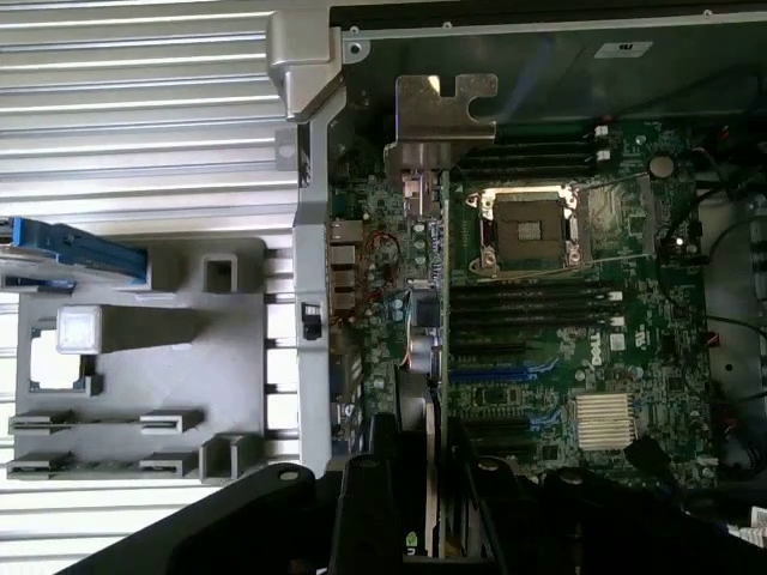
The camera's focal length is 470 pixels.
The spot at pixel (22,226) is 16 centimetres above the table.
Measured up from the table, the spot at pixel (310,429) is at 17 centimetres.
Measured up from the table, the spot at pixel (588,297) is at 2 centimetres.
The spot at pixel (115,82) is 0 centimetres above the table.
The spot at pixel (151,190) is 0 centimetres above the table.
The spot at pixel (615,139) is 2 centimetres above the table.
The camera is 41 centimetres above the table.
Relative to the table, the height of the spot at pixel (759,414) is 2 centimetres.
